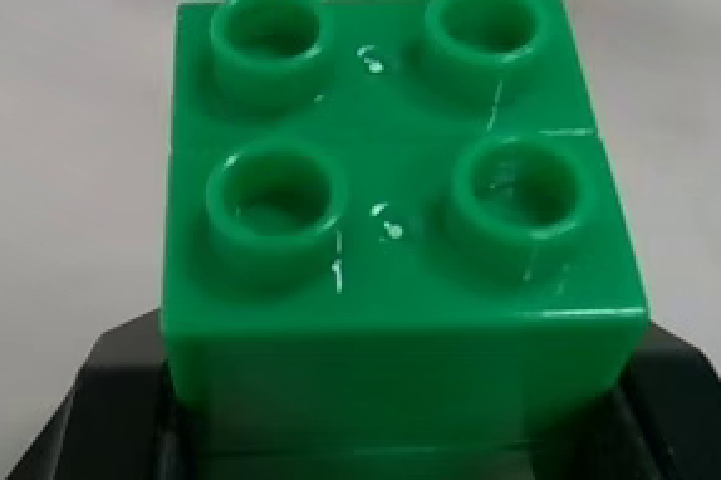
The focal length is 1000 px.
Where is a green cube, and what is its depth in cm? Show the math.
Position in the image: (400, 277)
Edges: (166, 261), (628, 245)
Apparent size = sqrt((628 - 166)**2 + (261 - 245)**2) = 462 px
Physical size ~ 3.3 cm
Depth = focal length * physical size / apparent size = 1000 * 3.3 / 462 = 7.1 cm
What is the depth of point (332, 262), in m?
0.07
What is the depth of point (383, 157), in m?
0.08
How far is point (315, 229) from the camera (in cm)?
6.9
